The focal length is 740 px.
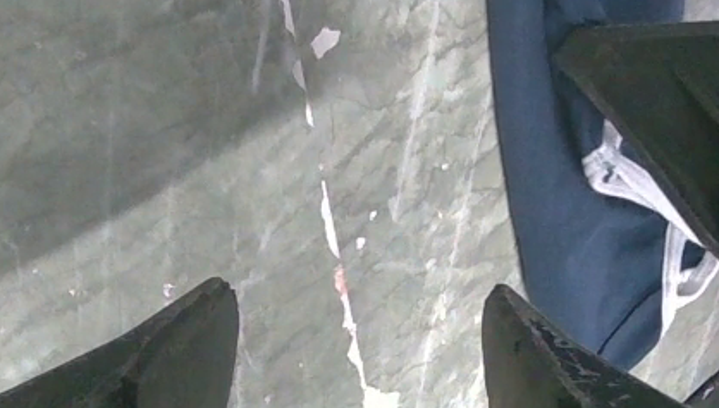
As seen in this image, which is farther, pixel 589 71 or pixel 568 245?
pixel 568 245

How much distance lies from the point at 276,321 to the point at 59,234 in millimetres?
67

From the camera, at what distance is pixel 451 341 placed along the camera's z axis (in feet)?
0.847

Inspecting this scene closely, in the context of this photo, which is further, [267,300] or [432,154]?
[432,154]

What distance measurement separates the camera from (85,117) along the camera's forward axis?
0.525 feet

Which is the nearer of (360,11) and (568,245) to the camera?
(360,11)

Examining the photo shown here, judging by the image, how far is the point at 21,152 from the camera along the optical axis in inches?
6.08

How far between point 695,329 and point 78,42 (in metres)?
0.334

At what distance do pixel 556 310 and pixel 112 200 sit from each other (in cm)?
17.5

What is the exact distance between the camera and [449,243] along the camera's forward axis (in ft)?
0.792

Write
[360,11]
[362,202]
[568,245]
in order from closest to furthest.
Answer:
[360,11]
[362,202]
[568,245]

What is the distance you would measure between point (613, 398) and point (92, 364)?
0.219 feet

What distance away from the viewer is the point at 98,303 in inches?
6.90

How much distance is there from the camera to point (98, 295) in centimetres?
17.4

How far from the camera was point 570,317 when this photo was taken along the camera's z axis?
0.284 metres

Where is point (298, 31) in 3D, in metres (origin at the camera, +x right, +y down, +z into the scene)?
(-0.015, -0.042, 0.184)

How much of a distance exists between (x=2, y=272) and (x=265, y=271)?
0.215ft

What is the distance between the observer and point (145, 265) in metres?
0.179

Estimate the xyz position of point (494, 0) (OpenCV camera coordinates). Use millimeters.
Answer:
(40, -59, 216)

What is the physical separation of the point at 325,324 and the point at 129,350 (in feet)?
0.392

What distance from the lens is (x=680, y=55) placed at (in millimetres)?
199

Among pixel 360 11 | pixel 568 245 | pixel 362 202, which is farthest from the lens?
pixel 568 245

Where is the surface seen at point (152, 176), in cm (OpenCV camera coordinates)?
(-4.8, -0.6, 17.3)
